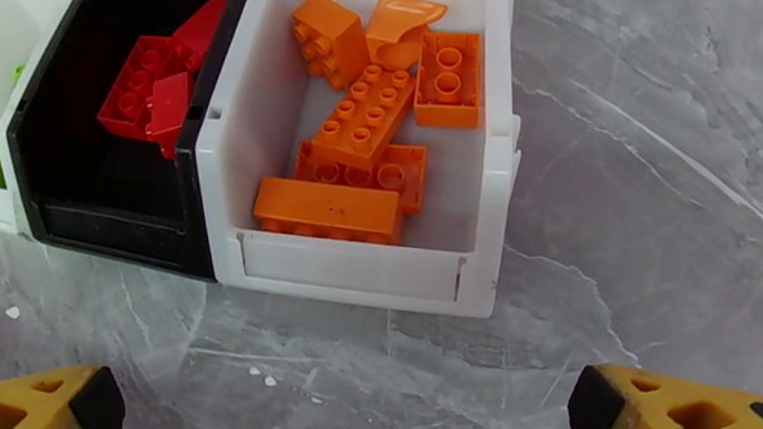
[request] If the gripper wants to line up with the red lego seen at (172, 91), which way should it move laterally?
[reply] left
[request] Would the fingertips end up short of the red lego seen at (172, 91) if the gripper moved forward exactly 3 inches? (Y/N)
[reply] Y
